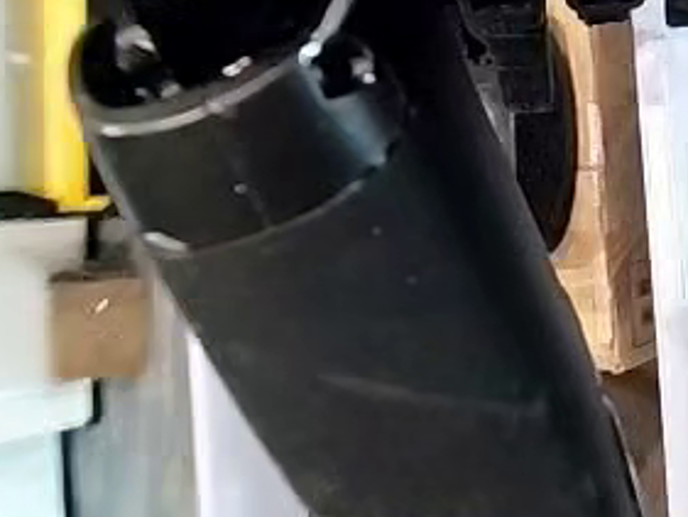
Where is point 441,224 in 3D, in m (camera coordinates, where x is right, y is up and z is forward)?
(0.009, 0.003, 0.070)

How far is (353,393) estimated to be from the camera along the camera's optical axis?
0.253 feet

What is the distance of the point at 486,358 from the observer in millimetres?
75

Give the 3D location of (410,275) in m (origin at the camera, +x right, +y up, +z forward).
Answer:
(0.006, -0.002, 0.071)

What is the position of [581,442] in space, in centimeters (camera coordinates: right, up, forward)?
(2.6, -2.0, 8.1)

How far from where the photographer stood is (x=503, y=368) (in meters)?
0.076

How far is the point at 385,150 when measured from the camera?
66 mm

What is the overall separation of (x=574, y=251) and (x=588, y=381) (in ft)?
0.847

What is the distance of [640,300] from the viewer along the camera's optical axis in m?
0.336

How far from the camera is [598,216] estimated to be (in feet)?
1.049

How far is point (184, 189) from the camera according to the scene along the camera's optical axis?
6.7cm

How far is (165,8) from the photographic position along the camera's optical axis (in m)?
0.065

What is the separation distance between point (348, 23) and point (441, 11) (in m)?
0.012

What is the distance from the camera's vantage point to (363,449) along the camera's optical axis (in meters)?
0.081
